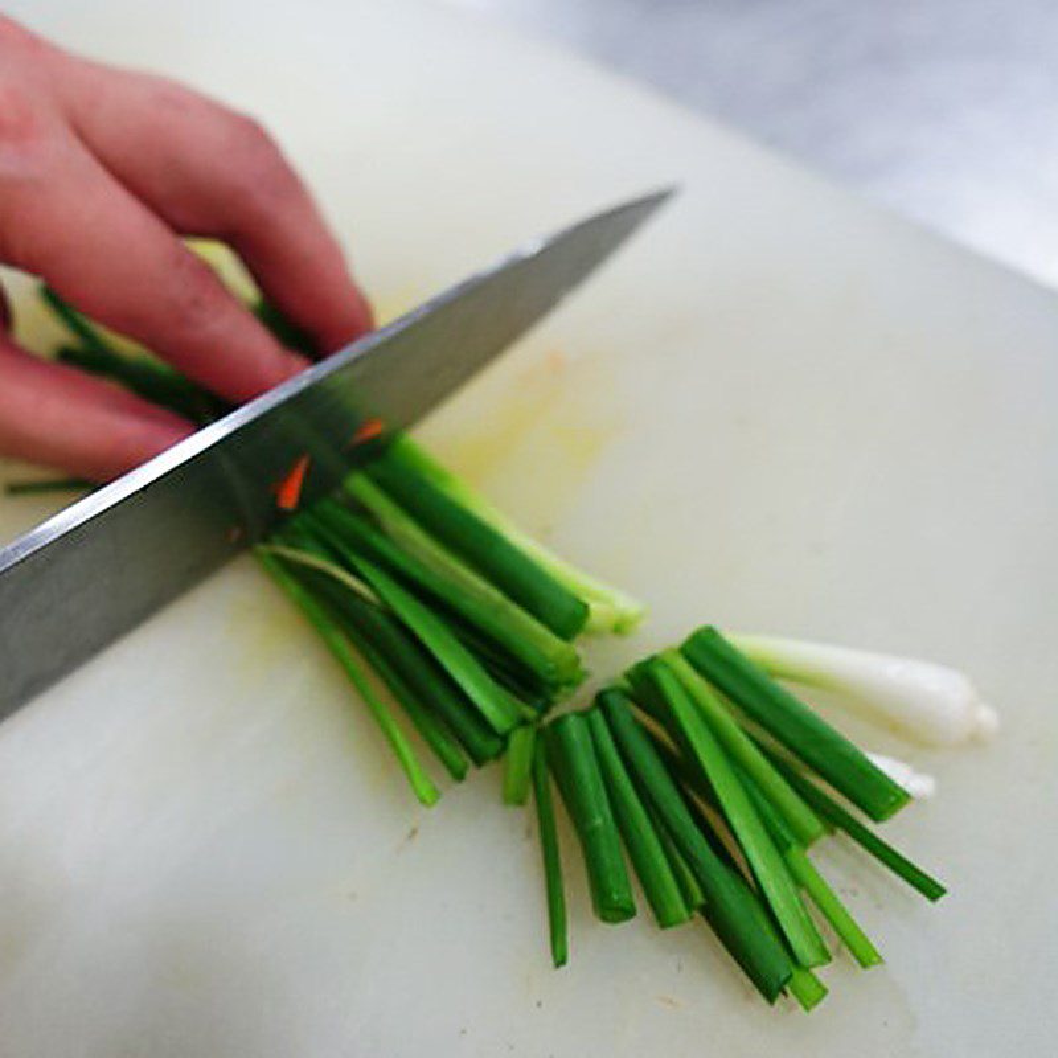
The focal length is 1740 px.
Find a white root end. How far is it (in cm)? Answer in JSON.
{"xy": [882, 687], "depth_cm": 27.0}
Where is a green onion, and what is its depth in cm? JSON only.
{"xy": [700, 854], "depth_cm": 24.8}
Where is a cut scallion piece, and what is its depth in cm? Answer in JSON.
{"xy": [738, 813], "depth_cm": 25.0}
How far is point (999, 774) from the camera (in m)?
0.27
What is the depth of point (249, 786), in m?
0.26
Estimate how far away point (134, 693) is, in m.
0.27
